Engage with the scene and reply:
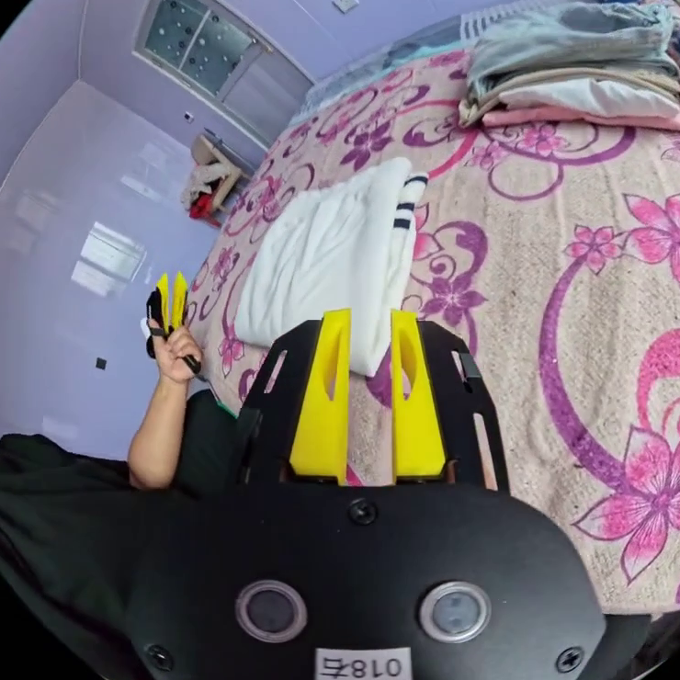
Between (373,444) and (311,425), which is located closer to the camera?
(311,425)

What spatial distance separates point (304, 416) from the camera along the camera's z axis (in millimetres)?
77

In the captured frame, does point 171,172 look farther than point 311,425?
Yes

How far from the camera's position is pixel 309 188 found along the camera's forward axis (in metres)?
0.62

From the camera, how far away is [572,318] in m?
0.18

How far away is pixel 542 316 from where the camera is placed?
20.1 centimetres

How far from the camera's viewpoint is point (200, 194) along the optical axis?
2168 mm

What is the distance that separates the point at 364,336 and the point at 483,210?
0.23 m

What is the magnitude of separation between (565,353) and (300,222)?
55.1 centimetres

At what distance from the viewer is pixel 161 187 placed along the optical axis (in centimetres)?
212.0

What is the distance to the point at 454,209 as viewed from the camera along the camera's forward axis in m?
0.30

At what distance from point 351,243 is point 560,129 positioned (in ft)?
1.26

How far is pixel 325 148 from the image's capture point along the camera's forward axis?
64.2 centimetres

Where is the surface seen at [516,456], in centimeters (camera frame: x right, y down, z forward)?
(15.0, 10.5, 18.2)

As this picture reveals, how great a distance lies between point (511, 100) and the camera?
0.715 feet

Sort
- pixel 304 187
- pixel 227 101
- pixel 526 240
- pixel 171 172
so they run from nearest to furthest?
pixel 526 240 → pixel 304 187 → pixel 227 101 → pixel 171 172

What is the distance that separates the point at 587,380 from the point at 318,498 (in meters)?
0.24

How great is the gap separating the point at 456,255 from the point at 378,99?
0.66 m

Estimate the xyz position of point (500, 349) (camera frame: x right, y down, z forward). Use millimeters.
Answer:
(154, 12, 222)

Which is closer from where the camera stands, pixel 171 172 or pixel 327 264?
pixel 327 264

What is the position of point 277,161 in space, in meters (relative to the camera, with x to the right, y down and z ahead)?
(-0.274, -0.726, 0.904)

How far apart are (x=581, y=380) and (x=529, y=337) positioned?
64 millimetres

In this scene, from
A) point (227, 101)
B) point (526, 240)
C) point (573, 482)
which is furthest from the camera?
point (227, 101)
